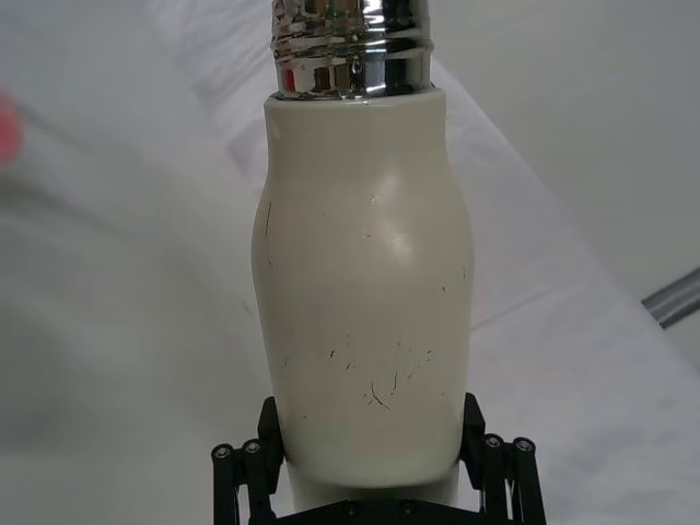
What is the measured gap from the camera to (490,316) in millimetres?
544

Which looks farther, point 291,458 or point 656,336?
point 656,336

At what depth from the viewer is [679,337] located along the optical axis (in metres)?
0.66

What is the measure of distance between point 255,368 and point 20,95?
0.26 metres

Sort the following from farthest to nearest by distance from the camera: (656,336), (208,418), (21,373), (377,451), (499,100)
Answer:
1. (499,100)
2. (656,336)
3. (208,418)
4. (21,373)
5. (377,451)

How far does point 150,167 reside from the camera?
0.39 meters

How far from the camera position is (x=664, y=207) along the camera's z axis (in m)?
0.67

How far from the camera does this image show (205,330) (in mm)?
312

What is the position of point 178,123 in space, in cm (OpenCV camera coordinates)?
(-20.4, -17.0, 49.8)

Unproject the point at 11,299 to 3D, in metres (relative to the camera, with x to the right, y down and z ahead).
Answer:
(-0.165, 0.014, 0.206)

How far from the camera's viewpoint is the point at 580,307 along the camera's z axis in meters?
0.51

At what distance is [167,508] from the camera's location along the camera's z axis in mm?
204

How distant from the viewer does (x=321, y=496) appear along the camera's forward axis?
0.484 feet

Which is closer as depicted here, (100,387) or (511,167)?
(100,387)

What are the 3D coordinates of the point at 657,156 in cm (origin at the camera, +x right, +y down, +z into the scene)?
(48.2, -17.9, 67.7)

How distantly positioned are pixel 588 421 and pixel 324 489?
0.47m

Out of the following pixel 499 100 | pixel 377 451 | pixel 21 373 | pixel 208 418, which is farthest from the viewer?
pixel 499 100

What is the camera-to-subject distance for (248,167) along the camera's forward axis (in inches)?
23.94

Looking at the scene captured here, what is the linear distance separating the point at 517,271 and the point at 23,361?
1.615 feet

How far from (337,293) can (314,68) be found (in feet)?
0.18

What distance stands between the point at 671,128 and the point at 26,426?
85.6 cm

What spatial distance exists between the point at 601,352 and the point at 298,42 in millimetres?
521

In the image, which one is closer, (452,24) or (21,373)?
(21,373)
